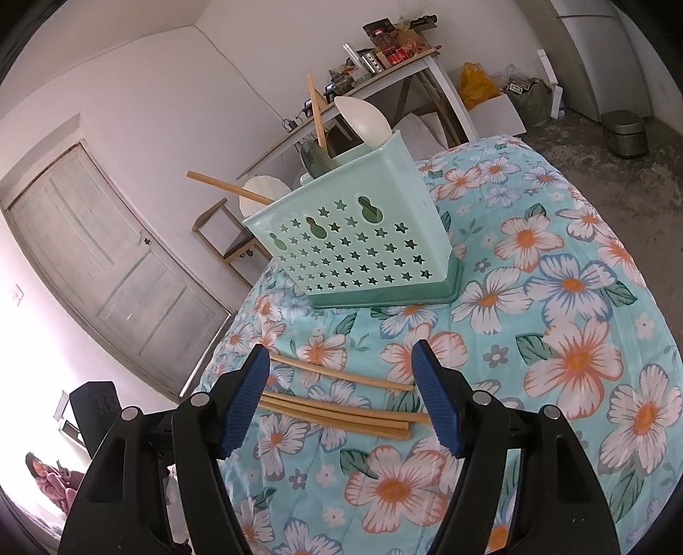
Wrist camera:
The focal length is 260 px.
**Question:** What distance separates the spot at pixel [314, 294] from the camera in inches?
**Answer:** 12.4

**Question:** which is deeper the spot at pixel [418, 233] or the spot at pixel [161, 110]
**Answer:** spot at pixel [161, 110]

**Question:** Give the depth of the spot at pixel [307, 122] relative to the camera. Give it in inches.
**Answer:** 39.1

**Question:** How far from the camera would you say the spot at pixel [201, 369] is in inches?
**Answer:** 63.4

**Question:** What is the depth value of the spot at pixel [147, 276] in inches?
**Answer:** 58.7

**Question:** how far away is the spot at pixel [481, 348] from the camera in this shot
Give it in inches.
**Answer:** 6.3

